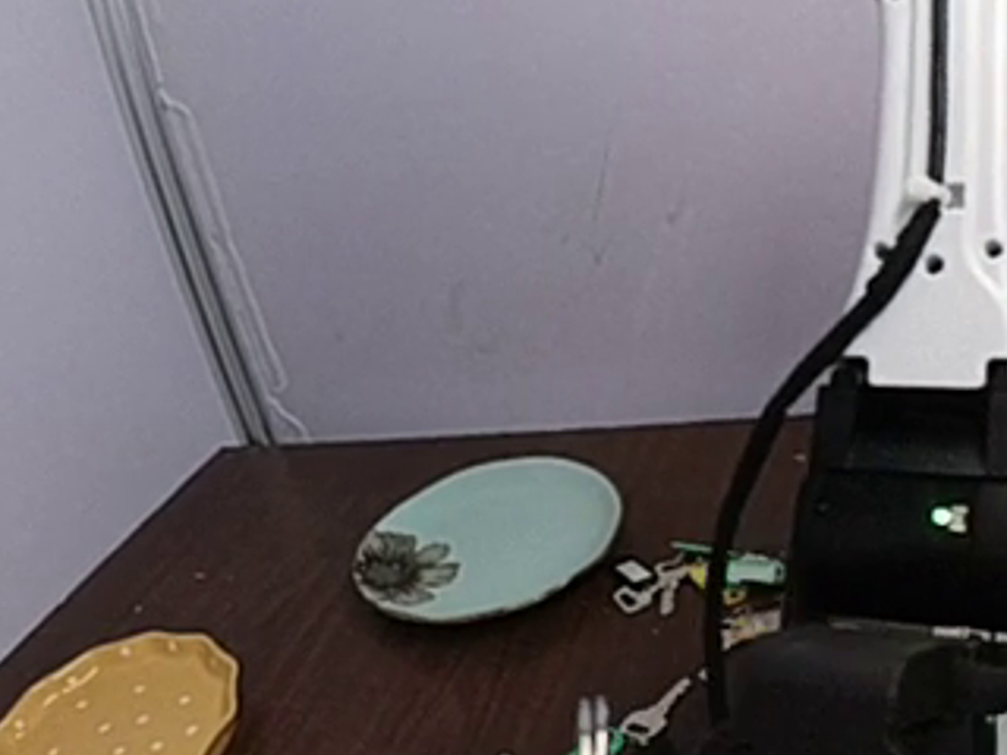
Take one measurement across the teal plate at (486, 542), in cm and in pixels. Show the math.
Physical span ≈ 19.5 cm
Edge pixels: (359, 584), (619, 497)
Span in pixels = √((619 − 359)² + (584 − 497)²) = 274 px
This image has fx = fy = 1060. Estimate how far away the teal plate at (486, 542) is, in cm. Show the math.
Depth = focal length × physical span ÷ span in pixels = 1060 × 19.5 ÷ 274 = 75.4 cm
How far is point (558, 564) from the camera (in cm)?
70.2
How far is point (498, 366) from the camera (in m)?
0.98
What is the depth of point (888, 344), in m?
0.30
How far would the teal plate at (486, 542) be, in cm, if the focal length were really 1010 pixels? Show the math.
Depth = focal length × physical span ÷ span in pixels = 1010 × 19.5 ÷ 274 = 71.9 cm
